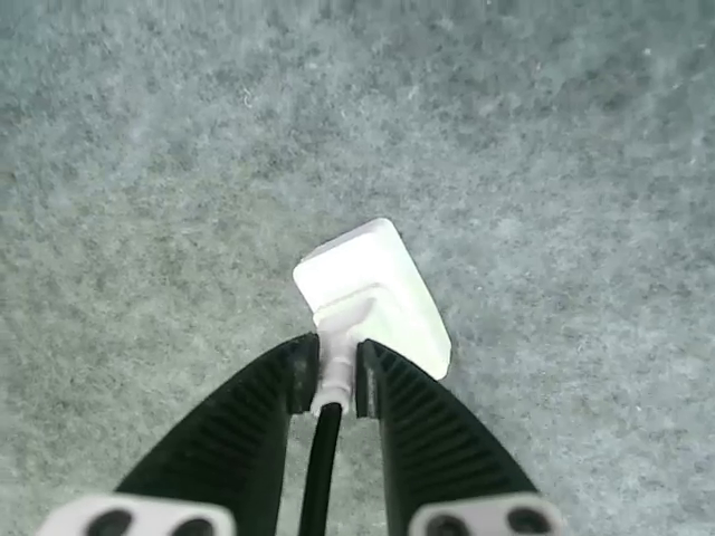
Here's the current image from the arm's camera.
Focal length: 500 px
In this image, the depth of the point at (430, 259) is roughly 152 millimeters.
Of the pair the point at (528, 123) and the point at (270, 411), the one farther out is the point at (528, 123).
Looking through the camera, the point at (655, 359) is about 146 millimeters away.
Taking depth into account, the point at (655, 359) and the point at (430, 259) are 71 millimeters apart.
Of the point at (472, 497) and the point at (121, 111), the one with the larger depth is the point at (121, 111).
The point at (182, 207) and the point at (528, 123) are 110 millimeters apart.
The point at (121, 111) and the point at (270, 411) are 113 millimeters apart.
